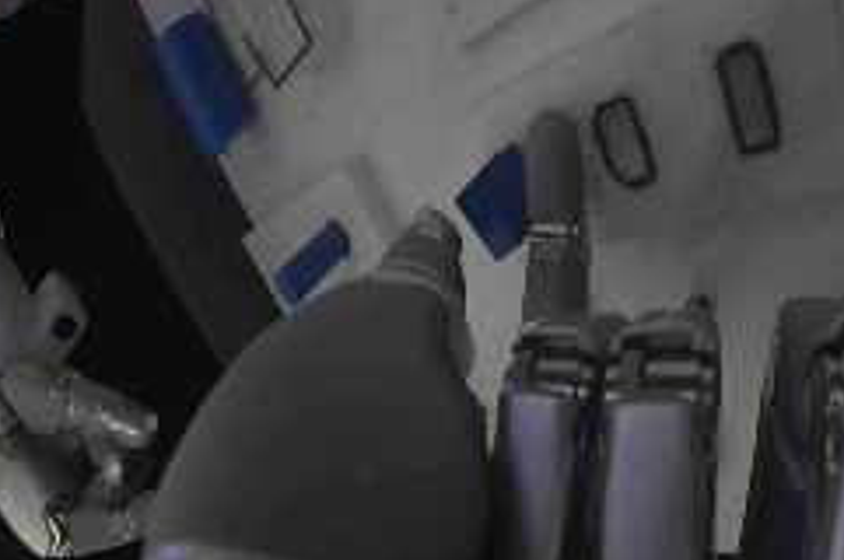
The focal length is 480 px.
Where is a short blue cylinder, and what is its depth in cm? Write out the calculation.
Pixel: (204, 89)
Edge pixels: (176, 24), (231, 141)
Apparent size = sqrt((231 - 176)^2 + (141 - 24)^2) = 129 px
True size: about 6.1 cm
Depth = focal length * true size / apparent size = 480 * 6.1 / 129 = 22.7 cm
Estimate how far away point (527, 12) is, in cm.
14.0
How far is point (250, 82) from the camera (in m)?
0.219
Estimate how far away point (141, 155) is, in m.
0.425
